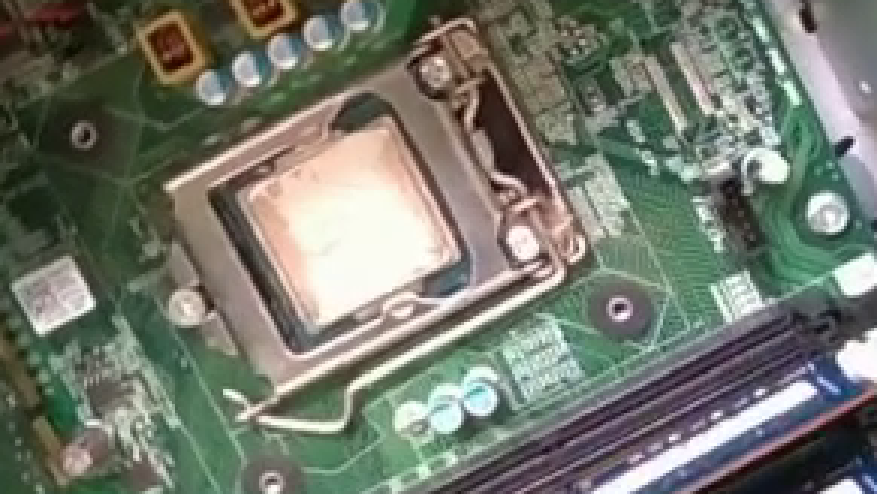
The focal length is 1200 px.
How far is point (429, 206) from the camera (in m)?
0.221
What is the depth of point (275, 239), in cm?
22.0
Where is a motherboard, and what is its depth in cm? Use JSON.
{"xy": [206, 164], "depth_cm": 22.0}
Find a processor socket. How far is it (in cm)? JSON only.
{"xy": [360, 233], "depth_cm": 22.0}
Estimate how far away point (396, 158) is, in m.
0.219
